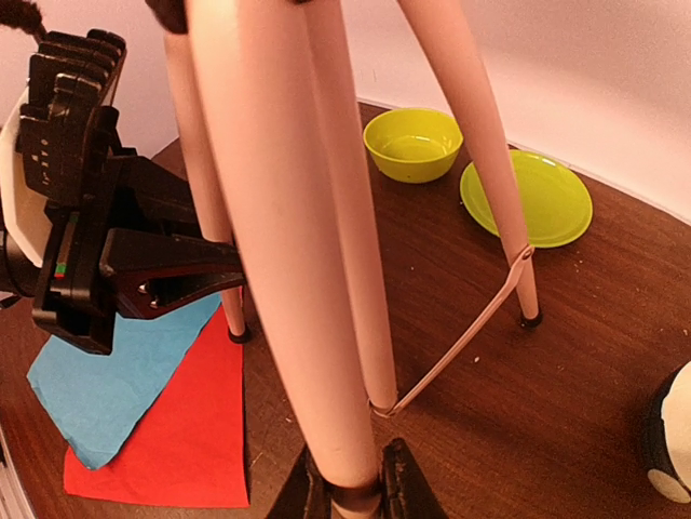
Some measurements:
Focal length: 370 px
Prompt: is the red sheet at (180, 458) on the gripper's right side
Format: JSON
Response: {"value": false}

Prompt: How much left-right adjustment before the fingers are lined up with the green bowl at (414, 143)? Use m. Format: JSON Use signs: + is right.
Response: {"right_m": 0.075}

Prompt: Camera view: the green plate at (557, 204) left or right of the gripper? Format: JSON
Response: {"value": "right"}

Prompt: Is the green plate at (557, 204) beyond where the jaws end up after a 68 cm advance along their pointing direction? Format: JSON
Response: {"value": false}

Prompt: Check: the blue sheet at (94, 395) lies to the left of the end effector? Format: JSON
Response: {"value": true}

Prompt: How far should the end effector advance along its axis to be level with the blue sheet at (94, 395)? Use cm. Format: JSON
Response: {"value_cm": 15.0}

